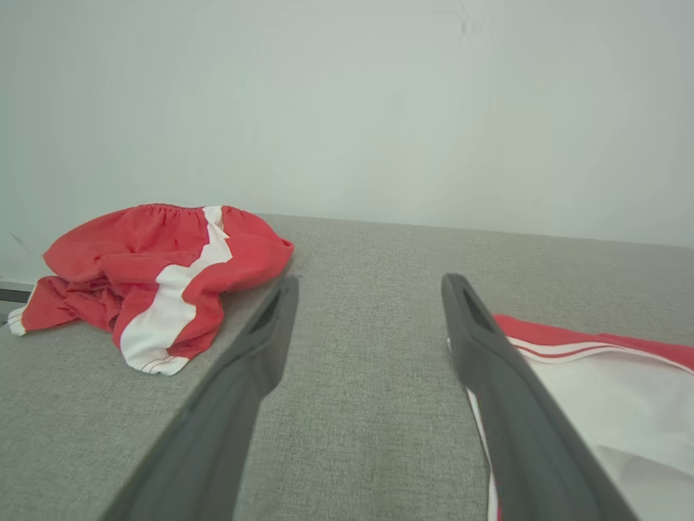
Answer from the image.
1. What's the depth of the spot at pixel column 520, row 308 in this frame? [inches] Roughly is fine. Reply in plain English.
The spot at pixel column 520, row 308 sits about 12 inches away.
2. The spot at pixel column 33, row 380 is it farther from camera than the spot at pixel column 488, row 344? (Y/N)
Y.
3. Need the closer of the spot at pixel column 80, row 267 and the spot at pixel column 218, row 129 to the camera. Reply in plain English.
Going with the spot at pixel column 80, row 267.
4. So how far away from us is the spot at pixel column 211, row 167 in this picture? [inches] Roughly is fine. Reply in plain English.
Close to 25 inches.
5. Give me the range from the camera to the spot at pixel column 404, row 242. [inches] Roughly is fine. Reply in plain English.
Somewhere near 16 inches.
